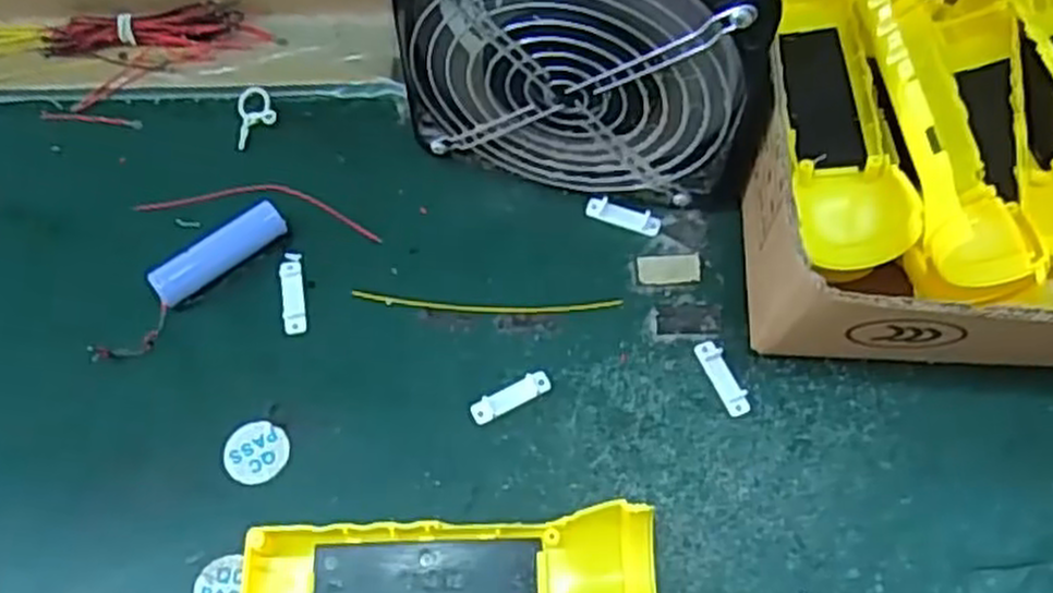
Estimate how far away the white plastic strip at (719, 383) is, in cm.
39.4
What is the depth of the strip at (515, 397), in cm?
39.1
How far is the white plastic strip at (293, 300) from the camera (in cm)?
40.9
